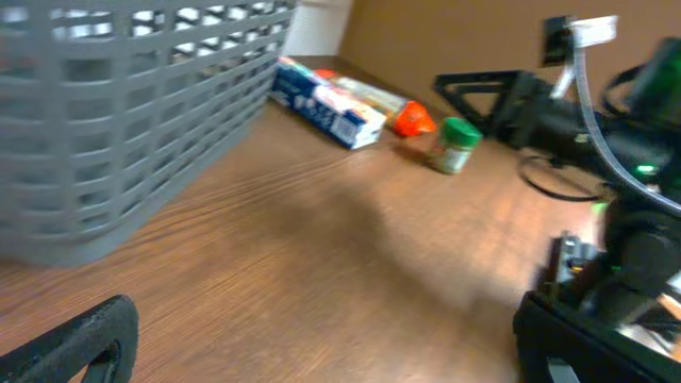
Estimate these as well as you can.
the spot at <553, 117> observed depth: 31cm
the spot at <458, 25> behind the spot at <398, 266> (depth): 48cm
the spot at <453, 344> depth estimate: 32cm
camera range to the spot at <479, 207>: 57cm
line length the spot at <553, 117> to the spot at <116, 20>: 34cm
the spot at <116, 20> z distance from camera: 16cm
